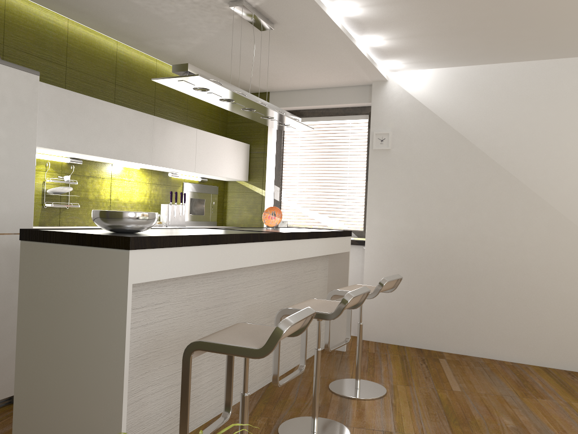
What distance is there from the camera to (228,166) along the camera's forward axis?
18.0 ft

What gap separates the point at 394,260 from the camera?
5.05m

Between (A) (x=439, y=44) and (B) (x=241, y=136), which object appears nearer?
(A) (x=439, y=44)

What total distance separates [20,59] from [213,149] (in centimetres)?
204

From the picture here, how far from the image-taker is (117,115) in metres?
3.95

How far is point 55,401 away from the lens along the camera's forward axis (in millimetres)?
2203

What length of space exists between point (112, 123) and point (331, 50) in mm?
1898

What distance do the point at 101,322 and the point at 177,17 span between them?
8.12 ft

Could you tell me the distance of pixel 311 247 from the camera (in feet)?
12.5

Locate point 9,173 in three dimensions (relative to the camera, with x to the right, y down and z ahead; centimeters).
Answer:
(-167, -26, 300)

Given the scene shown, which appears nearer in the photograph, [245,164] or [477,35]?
[477,35]

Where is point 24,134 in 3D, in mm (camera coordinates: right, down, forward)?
(-1628, -506, 3081)

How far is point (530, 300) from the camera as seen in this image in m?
4.53

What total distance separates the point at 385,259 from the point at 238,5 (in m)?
2.86

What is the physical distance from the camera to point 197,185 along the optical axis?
5515mm

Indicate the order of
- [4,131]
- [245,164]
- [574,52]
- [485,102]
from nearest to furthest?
[4,131] → [574,52] → [485,102] → [245,164]

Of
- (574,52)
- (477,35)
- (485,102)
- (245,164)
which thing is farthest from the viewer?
(245,164)

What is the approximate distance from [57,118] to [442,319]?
3.77 meters

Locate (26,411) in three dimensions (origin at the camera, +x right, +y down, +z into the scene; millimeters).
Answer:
(-1194, 883, 2280)

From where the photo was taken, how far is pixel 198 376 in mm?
2887

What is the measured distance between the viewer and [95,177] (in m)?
4.21

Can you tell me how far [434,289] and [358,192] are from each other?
1.35 meters

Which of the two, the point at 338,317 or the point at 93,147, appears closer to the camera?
the point at 93,147
